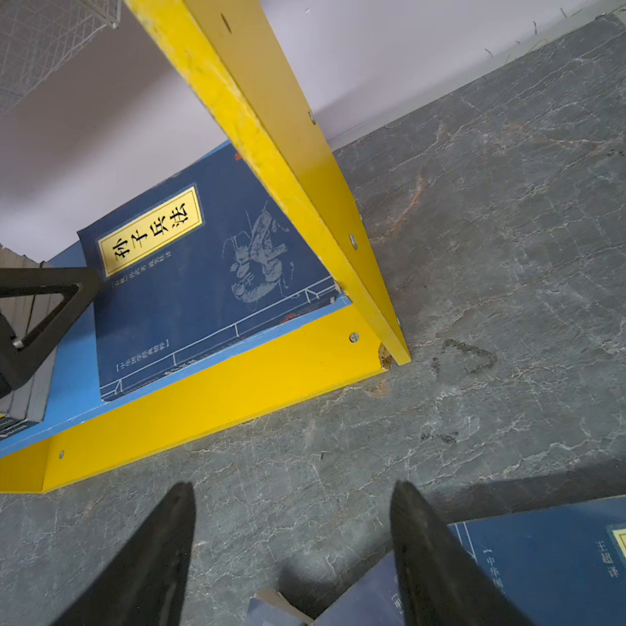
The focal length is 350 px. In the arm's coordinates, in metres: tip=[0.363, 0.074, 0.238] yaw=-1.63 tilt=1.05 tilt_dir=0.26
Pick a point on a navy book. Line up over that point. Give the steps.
Navy book: at (211, 270)
Where the gripper would land: (427, 503)
Error right in the image ≈ -0.089 m
Error up in the image ≈ 0.131 m
Image right, in the arm's axes = (cos(yaw), sin(yaw)) = (cos(-1.63), sin(-1.63)) = (-0.059, -0.998)
Image up, in the arm's axes = (-sin(yaw), cos(yaw)) = (0.998, -0.059)
Move = error right * image right + error up * image up = -0.089 * (-0.059, -0.998) + 0.131 * (0.998, -0.059) = (0.136, 0.081) m
Goal = tip + move = (0.363, 0.074) + (0.136, 0.081) = (0.499, 0.155) m
Distance to move = sqrt(0.136^2 + 0.081^2) = 0.158 m
Lined up already (within 0.02 m)? 0.158 >= 0.02, so no
